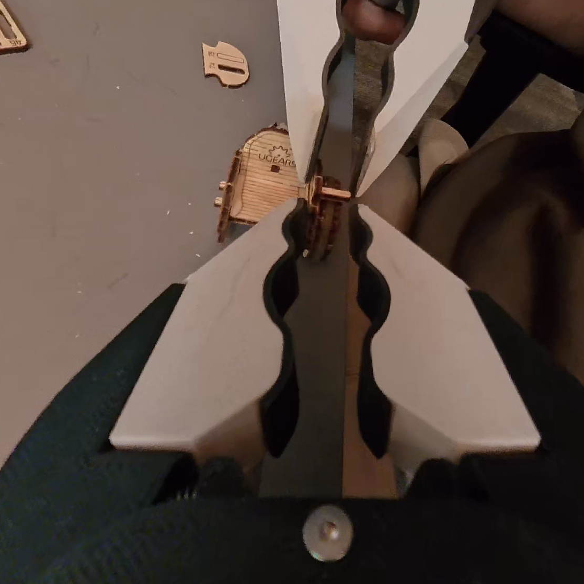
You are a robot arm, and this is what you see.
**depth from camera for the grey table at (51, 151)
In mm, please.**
About 160 mm

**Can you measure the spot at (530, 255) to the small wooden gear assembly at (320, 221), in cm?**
About 12.8 cm

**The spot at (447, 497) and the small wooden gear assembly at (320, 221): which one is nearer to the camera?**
The spot at (447, 497)

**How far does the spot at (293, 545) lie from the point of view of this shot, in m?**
About 0.053 m

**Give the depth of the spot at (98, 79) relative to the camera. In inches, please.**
About 6.9 in

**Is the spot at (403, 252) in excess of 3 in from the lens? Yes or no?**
Yes

